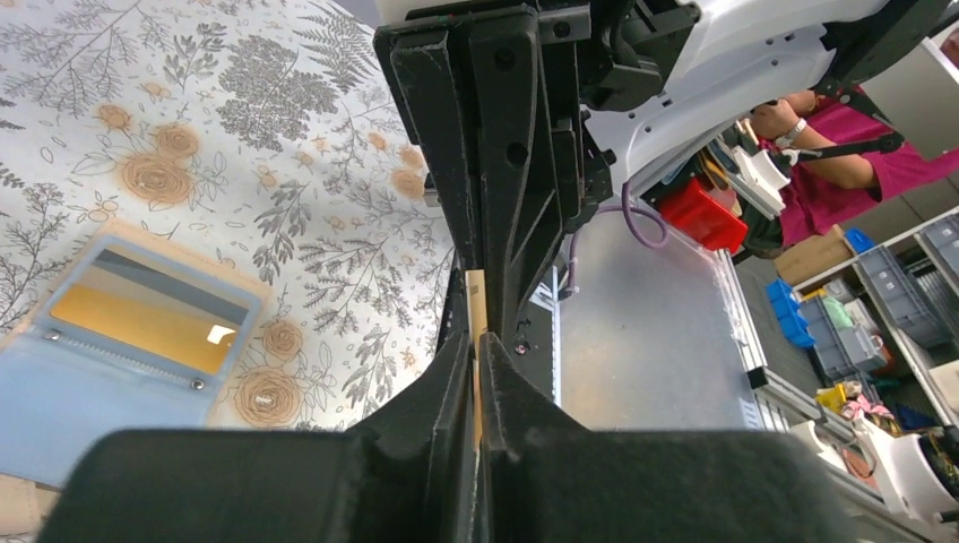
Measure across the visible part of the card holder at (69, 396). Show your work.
Actual size ≈ 15.0 cm
Opposite edges: (53, 485), (172, 246)
Size in the image = √((172 − 53)² + (485 − 246)²) = 267 px
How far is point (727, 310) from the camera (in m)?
0.816
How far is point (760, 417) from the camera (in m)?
0.682
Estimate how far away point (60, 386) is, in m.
0.239
